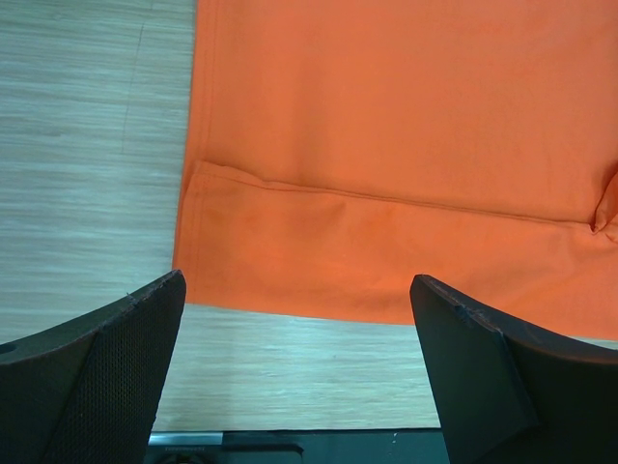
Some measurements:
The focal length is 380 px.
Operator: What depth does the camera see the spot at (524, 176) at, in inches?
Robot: 13.4 inches
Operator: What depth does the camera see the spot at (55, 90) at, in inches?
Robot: 11.6 inches
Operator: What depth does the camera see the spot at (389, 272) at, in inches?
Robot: 13.1 inches
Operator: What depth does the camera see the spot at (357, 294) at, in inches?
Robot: 13.0 inches
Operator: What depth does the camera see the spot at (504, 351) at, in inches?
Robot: 3.2 inches
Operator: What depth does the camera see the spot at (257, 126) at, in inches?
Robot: 12.3 inches
